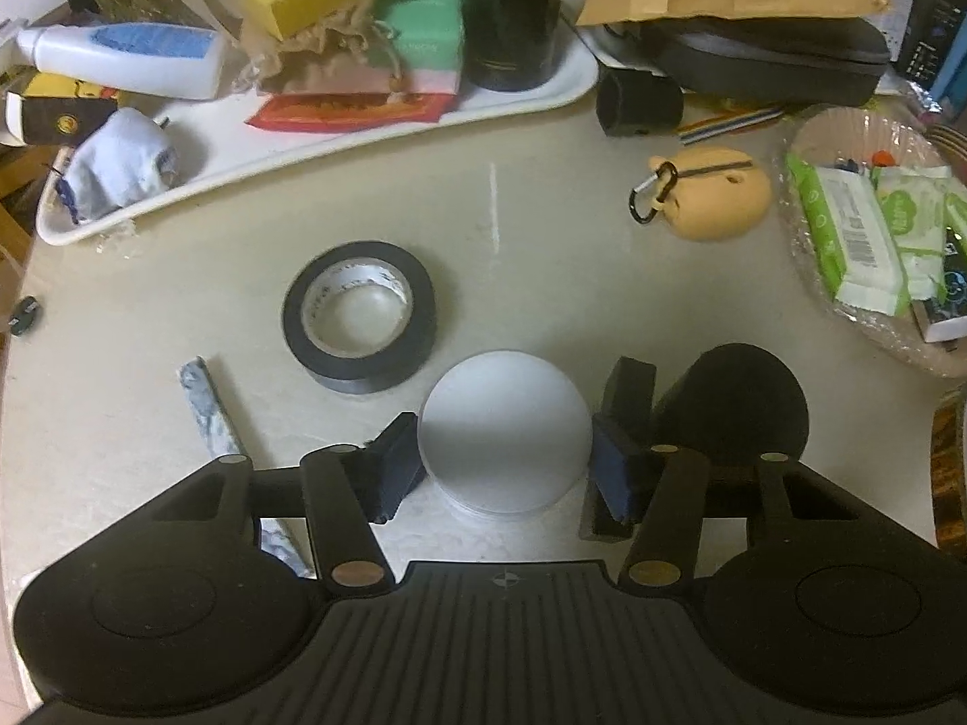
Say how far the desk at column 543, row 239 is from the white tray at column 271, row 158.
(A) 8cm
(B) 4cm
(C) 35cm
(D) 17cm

(D) 17cm

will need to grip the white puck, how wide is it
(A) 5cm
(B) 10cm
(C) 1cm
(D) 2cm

(A) 5cm

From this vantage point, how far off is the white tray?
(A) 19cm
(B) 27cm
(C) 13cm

(B) 27cm

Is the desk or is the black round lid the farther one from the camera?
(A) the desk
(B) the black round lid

(A) the desk

